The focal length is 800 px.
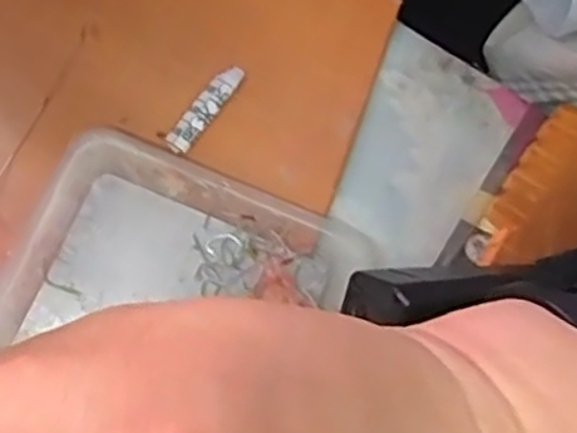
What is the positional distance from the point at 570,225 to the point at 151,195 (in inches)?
5.37

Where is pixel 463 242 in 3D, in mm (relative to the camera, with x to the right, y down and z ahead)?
(59, 9, 271)

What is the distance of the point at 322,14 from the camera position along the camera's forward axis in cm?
28.3

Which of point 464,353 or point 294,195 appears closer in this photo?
point 464,353

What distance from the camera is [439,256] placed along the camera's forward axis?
0.271 meters

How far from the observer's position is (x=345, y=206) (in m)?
0.271

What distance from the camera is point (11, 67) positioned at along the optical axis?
275 mm

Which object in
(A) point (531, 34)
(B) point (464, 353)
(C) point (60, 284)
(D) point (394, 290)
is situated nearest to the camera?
(B) point (464, 353)

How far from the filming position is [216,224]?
26.3 cm

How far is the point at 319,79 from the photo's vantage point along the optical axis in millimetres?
279

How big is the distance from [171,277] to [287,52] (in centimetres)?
8.8

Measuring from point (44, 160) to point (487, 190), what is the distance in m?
0.151

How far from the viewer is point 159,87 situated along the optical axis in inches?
10.99

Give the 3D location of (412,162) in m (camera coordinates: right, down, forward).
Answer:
(0.042, -0.018, 0.276)

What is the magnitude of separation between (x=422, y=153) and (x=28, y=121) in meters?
0.135

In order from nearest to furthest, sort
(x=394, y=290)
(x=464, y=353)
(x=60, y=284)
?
(x=464, y=353), (x=394, y=290), (x=60, y=284)

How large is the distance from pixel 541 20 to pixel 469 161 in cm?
5.5

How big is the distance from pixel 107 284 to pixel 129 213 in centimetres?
2.4

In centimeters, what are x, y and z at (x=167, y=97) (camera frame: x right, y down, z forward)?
(-4.2, -4.1, 27.8)

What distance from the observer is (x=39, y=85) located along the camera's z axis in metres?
0.276

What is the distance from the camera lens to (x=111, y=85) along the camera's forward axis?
0.279 meters

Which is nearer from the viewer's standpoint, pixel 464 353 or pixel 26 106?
pixel 464 353

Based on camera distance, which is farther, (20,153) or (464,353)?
(20,153)
